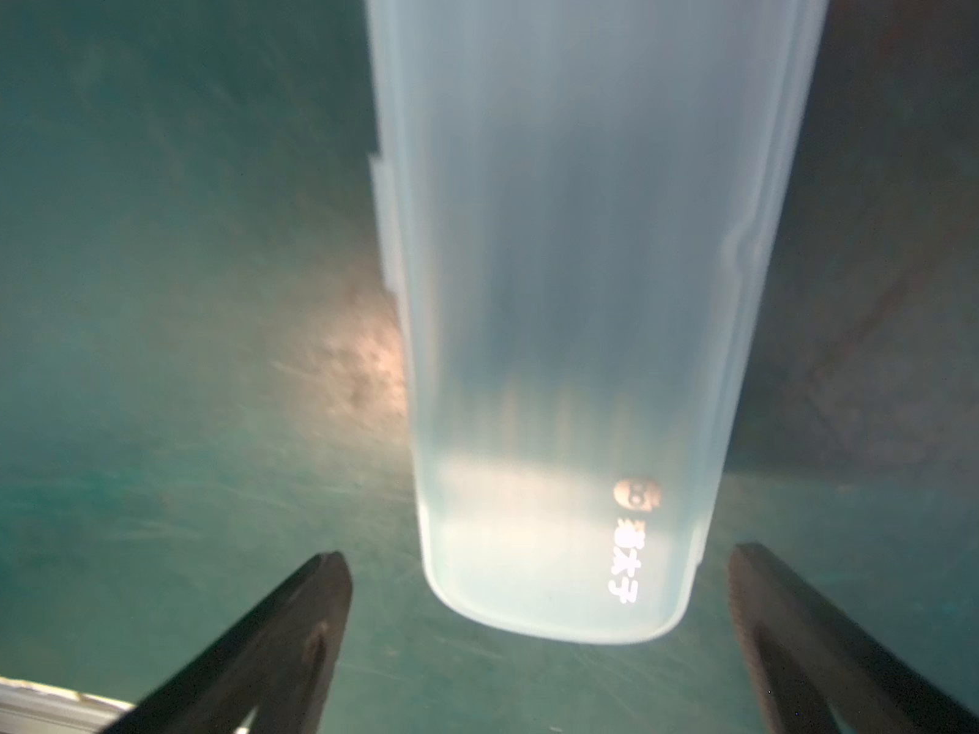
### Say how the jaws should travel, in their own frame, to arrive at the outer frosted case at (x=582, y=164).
right by 0.4 in, up by 3.2 in, forward by 1.0 in

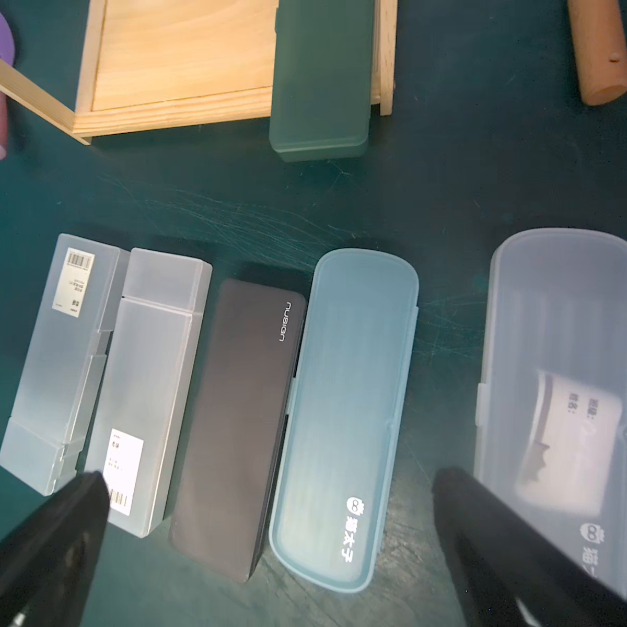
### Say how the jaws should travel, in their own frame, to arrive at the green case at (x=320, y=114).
right by 1.5 in, up by 3.4 in, forward by 8.4 in

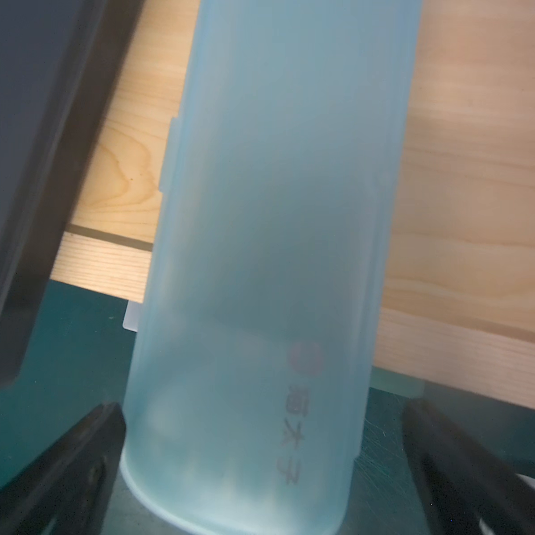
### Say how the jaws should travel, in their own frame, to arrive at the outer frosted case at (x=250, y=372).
left by 0.1 in, up by 0.6 in, forward by 0.2 in

